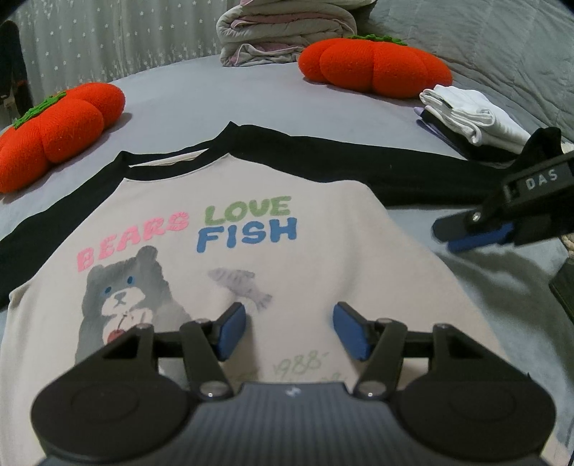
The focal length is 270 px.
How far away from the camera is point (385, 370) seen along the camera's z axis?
68 millimetres

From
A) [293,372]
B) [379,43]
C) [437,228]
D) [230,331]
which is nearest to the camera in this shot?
[230,331]

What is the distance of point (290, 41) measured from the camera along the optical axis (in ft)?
2.469

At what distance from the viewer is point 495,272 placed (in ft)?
0.628

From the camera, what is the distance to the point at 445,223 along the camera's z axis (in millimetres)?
175

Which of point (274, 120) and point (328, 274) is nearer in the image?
point (328, 274)

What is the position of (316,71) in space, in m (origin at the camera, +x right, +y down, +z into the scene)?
(0.052, -0.403, 0.520)

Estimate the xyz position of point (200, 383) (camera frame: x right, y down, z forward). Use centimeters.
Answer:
(-2.5, 3.6, 6.1)

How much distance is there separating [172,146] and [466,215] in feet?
1.169

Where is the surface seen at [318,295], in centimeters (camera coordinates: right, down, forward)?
(1.6, 3.2, 17.2)

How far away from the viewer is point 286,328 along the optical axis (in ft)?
0.512

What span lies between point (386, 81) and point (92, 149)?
579 millimetres

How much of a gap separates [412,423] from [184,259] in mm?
184

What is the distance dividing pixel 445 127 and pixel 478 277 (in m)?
0.292

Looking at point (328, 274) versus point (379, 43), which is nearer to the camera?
point (328, 274)

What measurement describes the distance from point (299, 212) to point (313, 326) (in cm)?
10.4

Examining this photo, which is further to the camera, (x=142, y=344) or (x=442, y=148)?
(x=442, y=148)

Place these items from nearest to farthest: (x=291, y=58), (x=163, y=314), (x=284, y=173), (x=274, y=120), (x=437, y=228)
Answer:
(x=163, y=314) → (x=437, y=228) → (x=284, y=173) → (x=274, y=120) → (x=291, y=58)

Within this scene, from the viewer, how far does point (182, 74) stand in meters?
0.745

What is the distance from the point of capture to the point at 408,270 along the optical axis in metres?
0.186

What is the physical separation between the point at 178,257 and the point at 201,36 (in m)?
2.360

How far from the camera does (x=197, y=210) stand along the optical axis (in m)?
0.229

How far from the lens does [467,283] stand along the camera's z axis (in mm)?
184
